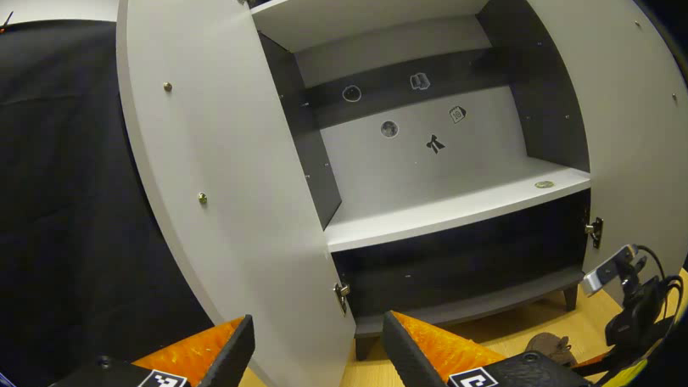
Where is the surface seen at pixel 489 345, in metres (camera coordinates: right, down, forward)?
(0.280, 0.318, 0.377)

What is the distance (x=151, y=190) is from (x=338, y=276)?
327 mm

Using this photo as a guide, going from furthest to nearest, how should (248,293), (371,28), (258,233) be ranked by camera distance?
1. (371,28)
2. (258,233)
3. (248,293)

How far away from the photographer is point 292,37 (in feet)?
1.57

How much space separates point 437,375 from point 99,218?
81.2 centimetres

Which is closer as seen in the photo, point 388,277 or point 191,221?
point 191,221

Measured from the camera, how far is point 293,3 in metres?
0.34

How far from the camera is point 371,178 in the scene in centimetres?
61.0

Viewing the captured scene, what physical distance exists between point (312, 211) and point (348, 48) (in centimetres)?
44.8

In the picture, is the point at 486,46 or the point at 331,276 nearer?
the point at 331,276

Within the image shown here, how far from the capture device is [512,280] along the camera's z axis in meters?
0.40

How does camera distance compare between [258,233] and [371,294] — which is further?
[371,294]

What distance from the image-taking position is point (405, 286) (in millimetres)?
499

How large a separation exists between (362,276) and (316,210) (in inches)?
9.87

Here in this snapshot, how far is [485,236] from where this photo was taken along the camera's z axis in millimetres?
573

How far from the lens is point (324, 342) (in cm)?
28.7

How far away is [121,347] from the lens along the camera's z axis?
0.44 metres

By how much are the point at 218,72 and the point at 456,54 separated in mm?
542

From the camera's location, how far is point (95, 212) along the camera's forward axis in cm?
49.5

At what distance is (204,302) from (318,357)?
184 mm

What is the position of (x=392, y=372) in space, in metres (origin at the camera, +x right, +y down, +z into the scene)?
(0.097, 0.371, 0.392)

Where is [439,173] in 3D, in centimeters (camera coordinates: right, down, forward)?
(21.8, -5.2, 58.8)

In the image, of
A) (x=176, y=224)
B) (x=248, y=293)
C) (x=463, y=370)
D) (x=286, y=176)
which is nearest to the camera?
(x=463, y=370)
